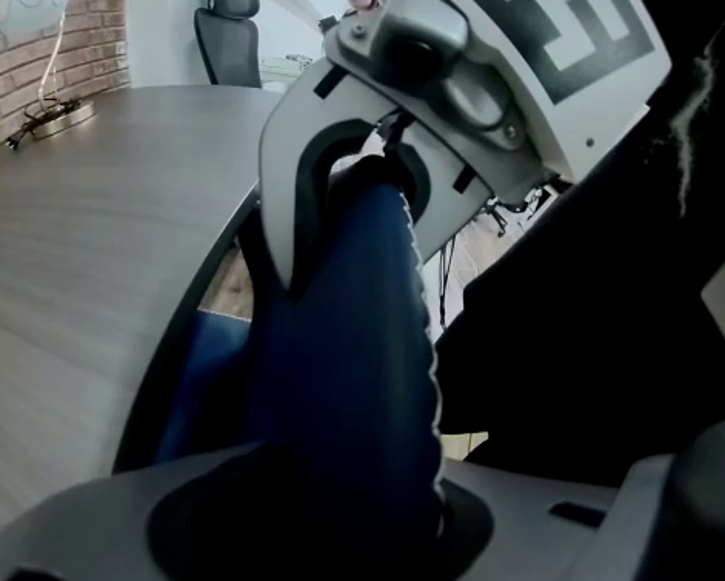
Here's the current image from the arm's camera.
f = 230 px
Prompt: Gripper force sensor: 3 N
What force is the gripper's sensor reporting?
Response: 3 N

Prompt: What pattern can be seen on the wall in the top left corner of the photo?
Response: The wall has a pattern of reddish-brown bricks with pale joints between them.

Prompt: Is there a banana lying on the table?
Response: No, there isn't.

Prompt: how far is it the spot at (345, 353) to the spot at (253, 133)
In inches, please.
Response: 13.1

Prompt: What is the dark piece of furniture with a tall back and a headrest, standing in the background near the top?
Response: An office chair

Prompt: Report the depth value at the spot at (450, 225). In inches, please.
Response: 4.4

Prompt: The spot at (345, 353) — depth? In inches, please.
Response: 3.7

